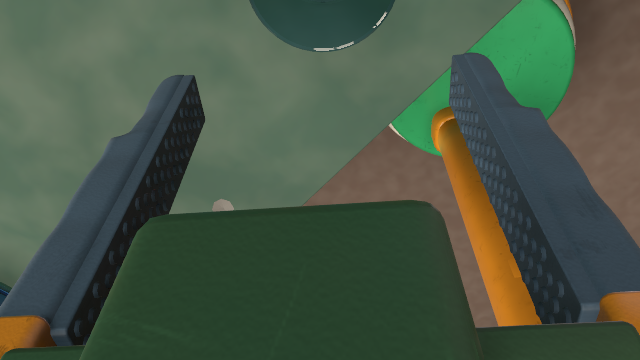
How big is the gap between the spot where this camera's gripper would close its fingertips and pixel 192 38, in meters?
0.17

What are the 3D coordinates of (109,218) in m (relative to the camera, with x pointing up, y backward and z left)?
(-0.008, -0.106, 0.044)

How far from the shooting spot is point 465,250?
1.46 m

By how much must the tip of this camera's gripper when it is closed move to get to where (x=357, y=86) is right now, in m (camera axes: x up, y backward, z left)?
(0.030, -0.162, -0.023)

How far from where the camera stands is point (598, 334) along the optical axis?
61 millimetres

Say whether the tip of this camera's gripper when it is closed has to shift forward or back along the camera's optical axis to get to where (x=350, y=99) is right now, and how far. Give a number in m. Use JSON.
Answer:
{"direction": "forward", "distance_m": 0.168}

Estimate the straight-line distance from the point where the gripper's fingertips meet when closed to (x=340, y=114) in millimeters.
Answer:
176

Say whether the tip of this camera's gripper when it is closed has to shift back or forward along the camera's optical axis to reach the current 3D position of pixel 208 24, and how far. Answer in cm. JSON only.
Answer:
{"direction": "forward", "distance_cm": 13.9}

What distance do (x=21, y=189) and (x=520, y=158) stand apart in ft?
1.24

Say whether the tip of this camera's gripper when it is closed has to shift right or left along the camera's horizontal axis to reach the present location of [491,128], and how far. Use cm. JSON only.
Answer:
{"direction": "right", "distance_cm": 4.0}

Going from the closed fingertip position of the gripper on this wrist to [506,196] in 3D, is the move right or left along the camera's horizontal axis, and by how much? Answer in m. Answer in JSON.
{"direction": "right", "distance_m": 0.039}

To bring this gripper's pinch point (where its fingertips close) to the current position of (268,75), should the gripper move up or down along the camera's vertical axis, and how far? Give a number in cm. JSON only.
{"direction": "up", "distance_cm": 3.7}

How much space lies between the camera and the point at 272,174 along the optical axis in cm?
37.0

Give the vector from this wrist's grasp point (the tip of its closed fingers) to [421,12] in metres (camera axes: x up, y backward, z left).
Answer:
(0.069, -0.134, -0.059)

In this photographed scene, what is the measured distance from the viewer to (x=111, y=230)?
0.10 meters

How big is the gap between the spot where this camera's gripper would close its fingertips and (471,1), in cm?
17.3

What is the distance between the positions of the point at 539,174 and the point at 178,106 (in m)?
0.10

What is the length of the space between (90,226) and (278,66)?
0.23 meters

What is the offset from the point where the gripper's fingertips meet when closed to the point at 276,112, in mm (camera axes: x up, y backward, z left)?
(15, -174, 30)

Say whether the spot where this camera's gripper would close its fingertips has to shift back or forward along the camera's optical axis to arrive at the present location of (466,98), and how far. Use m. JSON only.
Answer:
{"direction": "back", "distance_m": 0.023}
